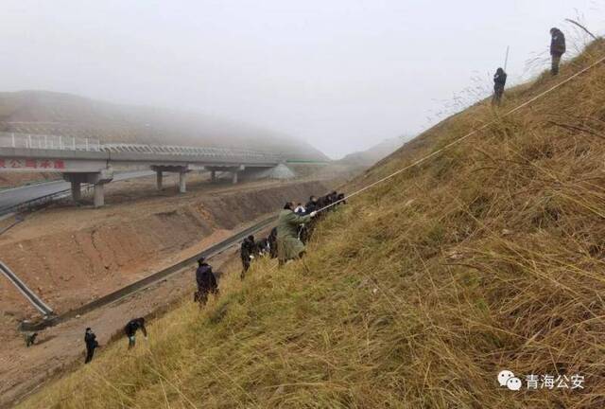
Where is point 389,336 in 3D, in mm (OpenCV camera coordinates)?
(654, 986, 3031)

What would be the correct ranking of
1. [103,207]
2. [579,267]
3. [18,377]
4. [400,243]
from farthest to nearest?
[103,207] → [18,377] → [400,243] → [579,267]

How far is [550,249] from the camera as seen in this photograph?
9.65 ft

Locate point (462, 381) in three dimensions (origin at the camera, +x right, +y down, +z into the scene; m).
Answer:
(0.95, 1.05, 2.41)

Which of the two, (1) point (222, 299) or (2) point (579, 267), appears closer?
(2) point (579, 267)

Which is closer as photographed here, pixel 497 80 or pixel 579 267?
pixel 579 267

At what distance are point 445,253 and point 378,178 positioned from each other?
15627 millimetres

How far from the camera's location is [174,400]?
3.79 m

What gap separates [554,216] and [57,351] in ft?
64.5

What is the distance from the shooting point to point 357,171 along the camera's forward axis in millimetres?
77062

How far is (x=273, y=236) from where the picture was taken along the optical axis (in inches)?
475

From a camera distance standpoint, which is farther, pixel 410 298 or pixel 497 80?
pixel 497 80

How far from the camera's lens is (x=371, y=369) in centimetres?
279

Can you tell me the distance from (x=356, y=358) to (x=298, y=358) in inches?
20.7

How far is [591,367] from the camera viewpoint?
82.4 inches

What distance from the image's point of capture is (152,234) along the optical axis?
108ft

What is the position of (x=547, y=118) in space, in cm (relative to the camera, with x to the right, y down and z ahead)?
(327, -114, 540)

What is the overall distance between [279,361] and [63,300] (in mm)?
23751

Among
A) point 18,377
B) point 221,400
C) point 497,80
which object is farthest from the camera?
point 18,377

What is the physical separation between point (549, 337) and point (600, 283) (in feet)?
1.55

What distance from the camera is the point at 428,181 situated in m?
6.93

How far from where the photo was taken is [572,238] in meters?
2.95

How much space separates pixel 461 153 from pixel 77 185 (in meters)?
38.9
